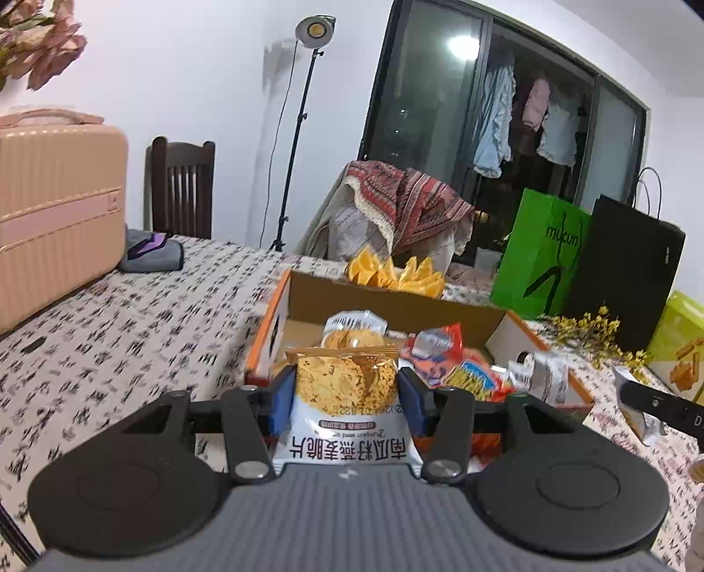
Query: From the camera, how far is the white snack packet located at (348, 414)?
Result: approx. 13.4 cm
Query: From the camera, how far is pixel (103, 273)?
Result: approx. 40.9 cm
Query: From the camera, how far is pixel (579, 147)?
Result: approx. 239.7 cm
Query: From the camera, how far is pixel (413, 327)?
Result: approx. 45.9 cm
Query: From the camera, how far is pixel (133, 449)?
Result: approx. 5.6 cm
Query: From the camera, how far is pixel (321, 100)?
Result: approx. 161.2 cm
